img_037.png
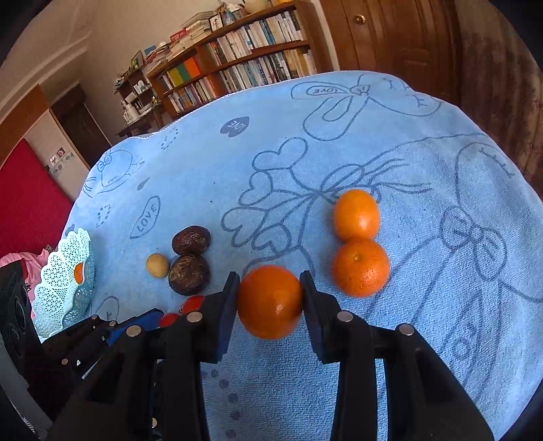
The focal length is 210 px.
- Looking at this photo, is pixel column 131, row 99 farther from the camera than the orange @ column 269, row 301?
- yes
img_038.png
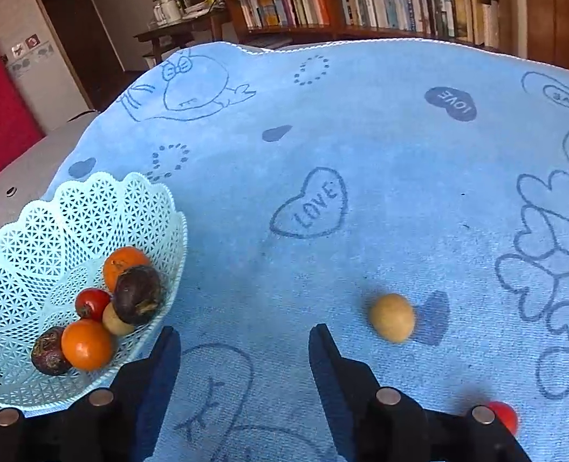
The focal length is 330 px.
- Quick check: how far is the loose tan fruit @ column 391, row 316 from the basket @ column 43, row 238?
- That's roughly 0.306 m.
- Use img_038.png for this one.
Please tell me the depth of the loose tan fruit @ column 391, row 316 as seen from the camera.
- Maybe 0.170 m.
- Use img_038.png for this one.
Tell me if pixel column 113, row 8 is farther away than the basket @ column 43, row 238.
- yes
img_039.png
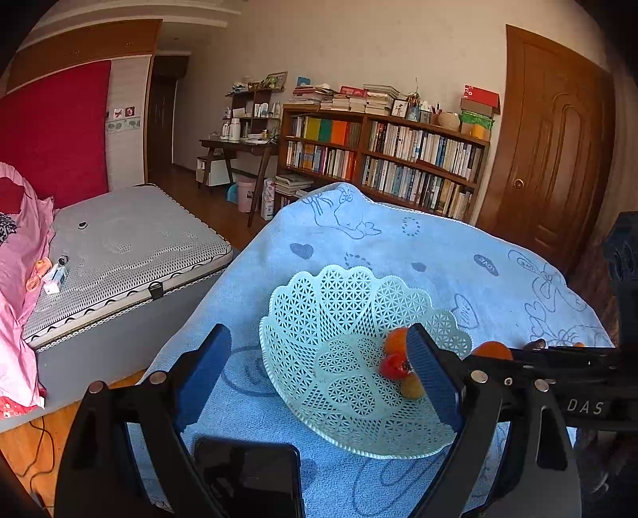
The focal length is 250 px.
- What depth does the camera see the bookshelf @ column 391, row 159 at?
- Somewhere near 1.437 m.
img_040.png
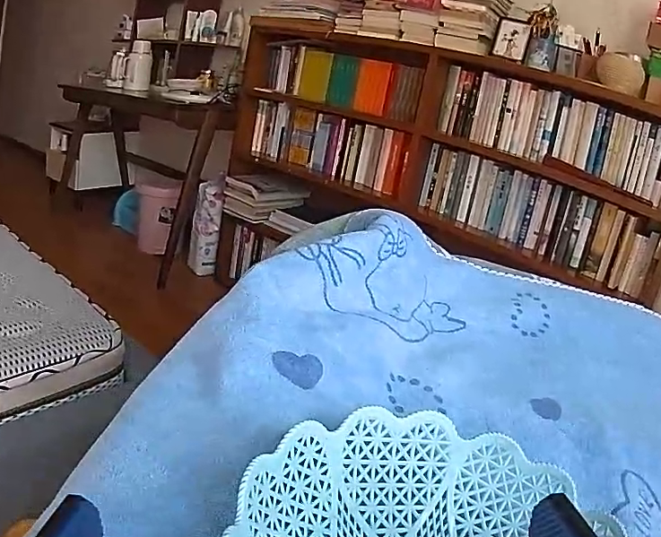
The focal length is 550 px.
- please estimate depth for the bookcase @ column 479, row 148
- 1.595 m or so.
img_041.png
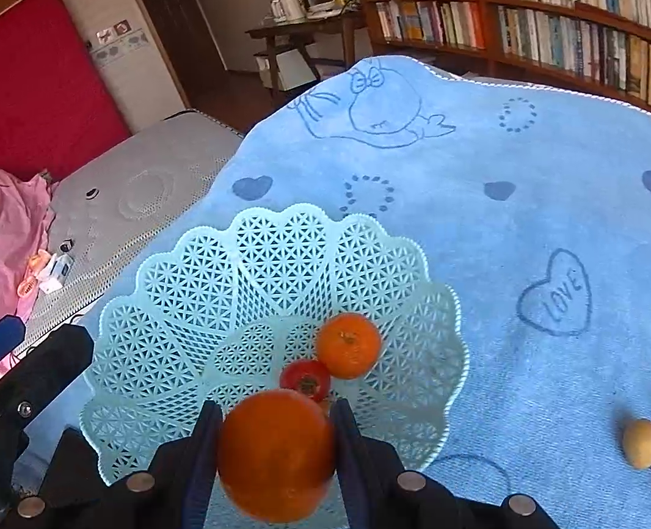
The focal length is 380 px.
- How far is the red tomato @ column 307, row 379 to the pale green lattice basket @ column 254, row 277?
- About 0.099 m.
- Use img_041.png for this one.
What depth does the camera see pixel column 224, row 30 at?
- I'd estimate 4.172 m.
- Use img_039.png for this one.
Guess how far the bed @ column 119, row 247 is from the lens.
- The bed @ column 119, row 247 sits about 0.924 m away.
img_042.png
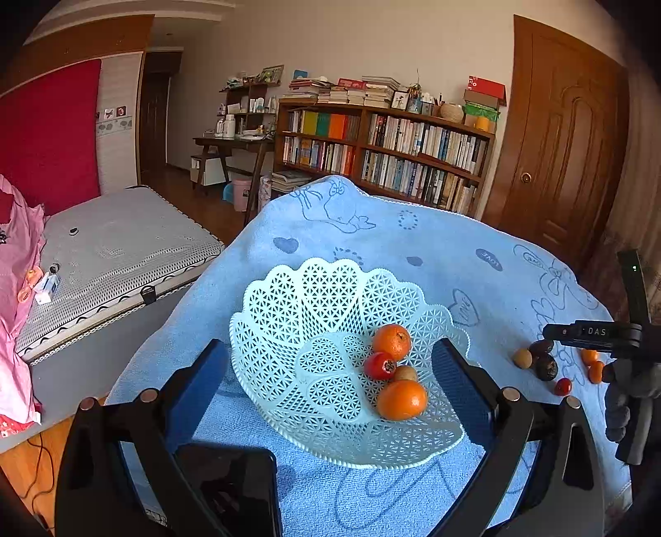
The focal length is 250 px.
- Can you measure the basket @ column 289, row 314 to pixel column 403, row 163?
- 1.487 m
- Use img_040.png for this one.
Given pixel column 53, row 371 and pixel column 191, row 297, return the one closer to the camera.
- Going with pixel column 53, row 371.
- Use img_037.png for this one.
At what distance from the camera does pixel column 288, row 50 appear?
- The camera is 0.912 m from pixel column 288, row 50.
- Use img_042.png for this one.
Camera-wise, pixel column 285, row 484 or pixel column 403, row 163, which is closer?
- Going with pixel column 285, row 484.
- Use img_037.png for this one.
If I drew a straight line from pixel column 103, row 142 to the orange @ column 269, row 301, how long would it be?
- Straight line: 6.186 m.
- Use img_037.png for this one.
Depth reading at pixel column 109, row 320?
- Around 0.184 m.
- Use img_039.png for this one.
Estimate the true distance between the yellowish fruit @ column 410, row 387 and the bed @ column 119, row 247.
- Somewhere around 1.300 m.
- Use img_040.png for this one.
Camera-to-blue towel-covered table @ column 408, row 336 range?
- 0.460 m or so.
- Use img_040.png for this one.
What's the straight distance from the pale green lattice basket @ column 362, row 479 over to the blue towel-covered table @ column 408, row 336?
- About 0.207 m, straight-line.
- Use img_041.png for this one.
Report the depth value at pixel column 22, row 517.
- I'd estimate 0.044 m.
